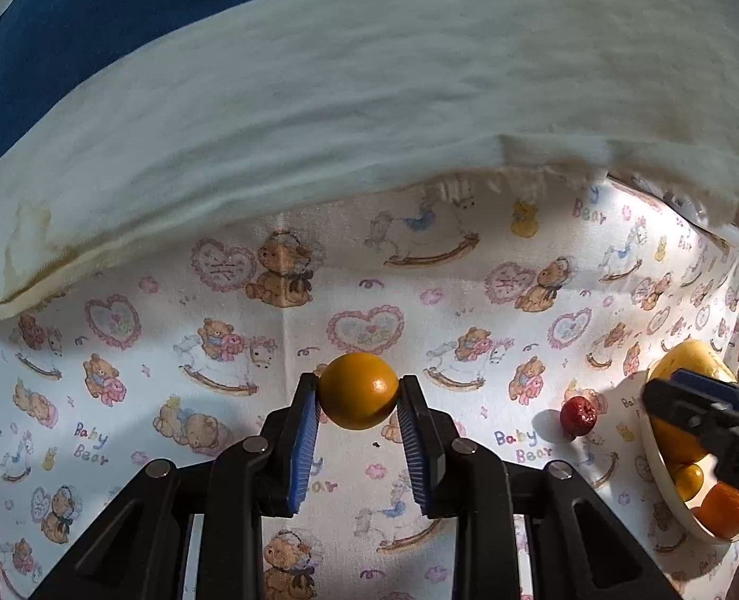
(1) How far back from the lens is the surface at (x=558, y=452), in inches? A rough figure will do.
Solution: Around 6 inches.
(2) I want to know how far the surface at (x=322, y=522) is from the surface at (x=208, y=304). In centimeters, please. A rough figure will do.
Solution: Around 12 centimeters.
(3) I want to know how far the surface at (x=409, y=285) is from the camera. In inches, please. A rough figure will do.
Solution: Around 6 inches.
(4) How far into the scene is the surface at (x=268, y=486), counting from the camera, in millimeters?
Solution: Around 65 millimeters.
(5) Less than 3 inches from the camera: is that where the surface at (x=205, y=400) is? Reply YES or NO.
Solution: NO.
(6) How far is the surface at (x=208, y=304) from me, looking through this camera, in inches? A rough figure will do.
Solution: Around 5 inches.
